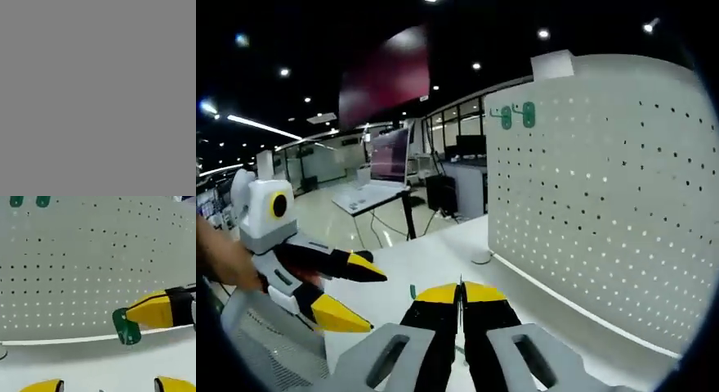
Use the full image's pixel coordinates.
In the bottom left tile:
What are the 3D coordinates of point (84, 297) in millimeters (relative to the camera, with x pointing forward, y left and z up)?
(379, 29, -7)

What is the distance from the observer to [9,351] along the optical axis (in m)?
0.334

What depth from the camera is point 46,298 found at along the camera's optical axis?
352mm

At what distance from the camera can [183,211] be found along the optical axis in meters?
0.385

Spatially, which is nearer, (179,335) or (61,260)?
(61,260)

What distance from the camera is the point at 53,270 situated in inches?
13.29

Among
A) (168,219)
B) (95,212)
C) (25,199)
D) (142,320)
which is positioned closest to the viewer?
(142,320)

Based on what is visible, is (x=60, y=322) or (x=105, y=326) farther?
(x=105, y=326)

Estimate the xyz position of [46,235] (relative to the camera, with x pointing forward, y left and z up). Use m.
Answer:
(0.309, 0.100, 0.112)

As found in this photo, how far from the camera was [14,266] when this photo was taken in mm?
309

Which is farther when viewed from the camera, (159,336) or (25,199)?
(159,336)

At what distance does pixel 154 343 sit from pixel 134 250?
24.1cm

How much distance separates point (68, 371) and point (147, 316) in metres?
0.221

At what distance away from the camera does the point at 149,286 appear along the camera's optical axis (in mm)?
427

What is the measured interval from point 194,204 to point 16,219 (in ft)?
13.989

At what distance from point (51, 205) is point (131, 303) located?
0.286 m

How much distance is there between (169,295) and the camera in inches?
6.42

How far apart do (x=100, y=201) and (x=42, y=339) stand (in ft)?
1.064

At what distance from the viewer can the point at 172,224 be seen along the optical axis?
1.281 ft

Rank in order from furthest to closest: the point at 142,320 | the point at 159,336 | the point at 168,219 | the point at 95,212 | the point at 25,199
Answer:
the point at 159,336, the point at 168,219, the point at 95,212, the point at 25,199, the point at 142,320

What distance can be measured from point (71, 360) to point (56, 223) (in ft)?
0.902

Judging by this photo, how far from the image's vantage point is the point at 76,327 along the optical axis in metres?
0.398

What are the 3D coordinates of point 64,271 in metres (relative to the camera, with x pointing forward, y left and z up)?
(0.346, 0.067, 0.045)
